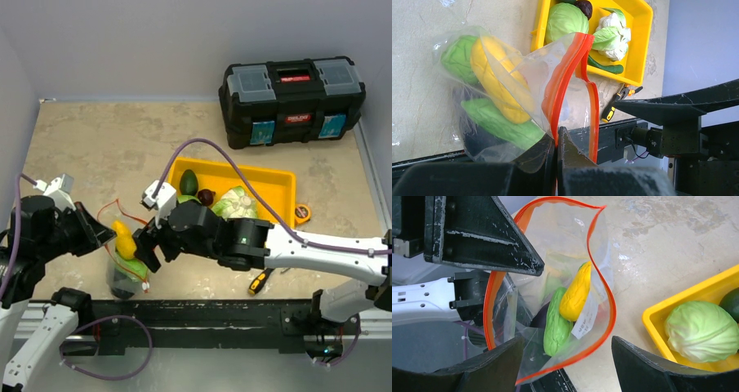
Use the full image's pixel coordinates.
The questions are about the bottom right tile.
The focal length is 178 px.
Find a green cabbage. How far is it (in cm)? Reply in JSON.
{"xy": [702, 330], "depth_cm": 25.4}
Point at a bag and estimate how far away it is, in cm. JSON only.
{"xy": [564, 249], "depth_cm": 45.0}
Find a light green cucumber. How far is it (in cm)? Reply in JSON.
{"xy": [556, 327], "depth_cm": 26.7}
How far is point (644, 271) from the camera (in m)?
0.388
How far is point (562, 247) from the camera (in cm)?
45.2
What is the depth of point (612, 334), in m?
0.362
